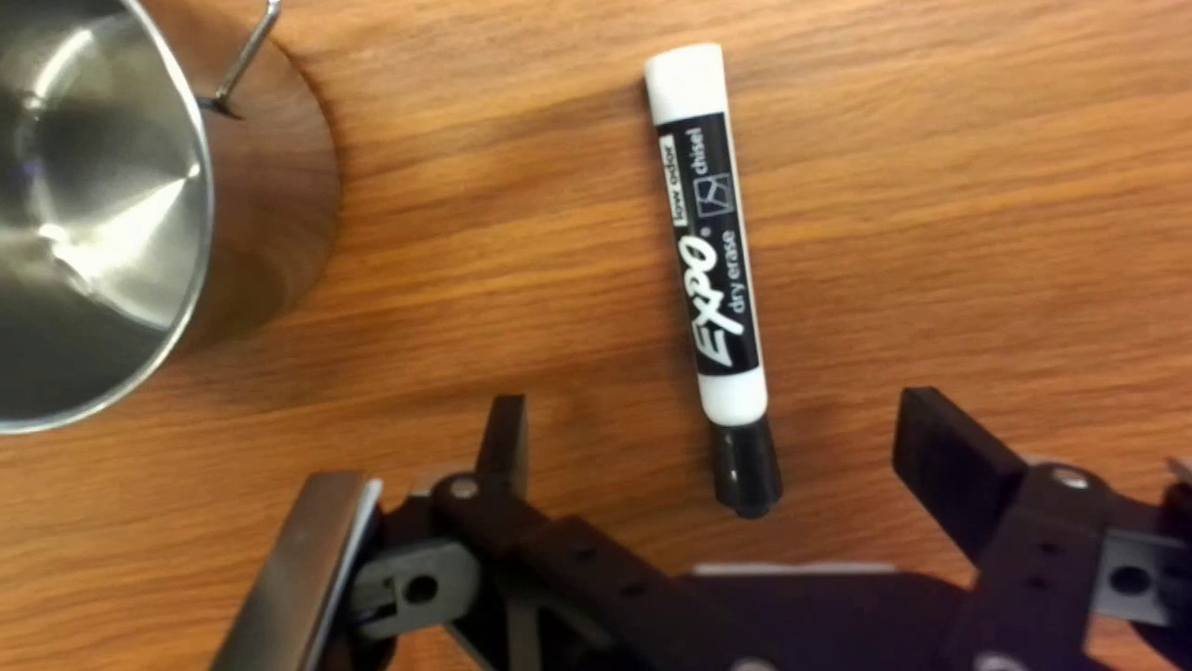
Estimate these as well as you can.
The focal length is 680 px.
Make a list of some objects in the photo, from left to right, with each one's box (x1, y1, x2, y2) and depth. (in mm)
- stainless steel cup: [0, 0, 340, 434], 185 mm
- dry erase marker: [645, 44, 782, 517], 157 mm

